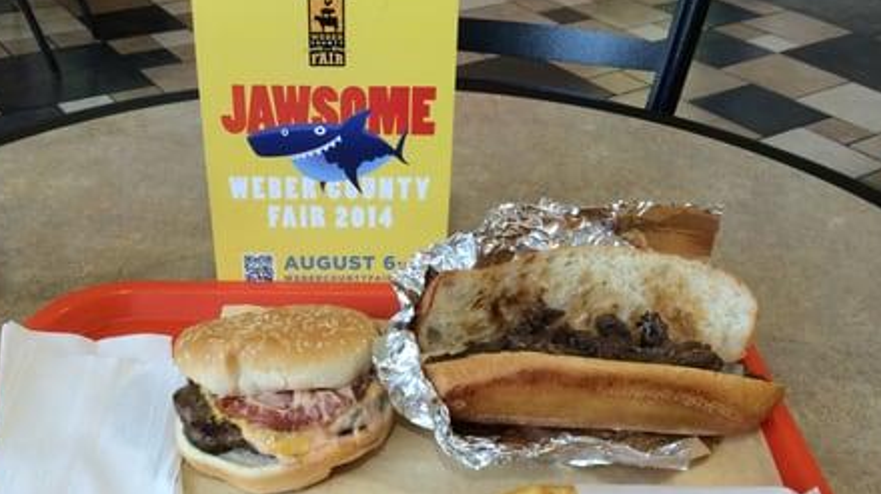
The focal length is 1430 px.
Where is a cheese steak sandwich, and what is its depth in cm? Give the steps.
Position in the image: (595, 343)
Edges: (415, 327), (779, 387)
Span in the image = √((779 - 415)² + (387 - 327)²) = 369 px
Actual span ≈ 19.7 cm
Depth = focal length · actual span / span in the image = 1430 · 19.7 / 369 = 76.3 cm
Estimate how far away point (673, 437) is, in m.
0.745
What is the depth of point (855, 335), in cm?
83.2
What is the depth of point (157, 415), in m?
0.746
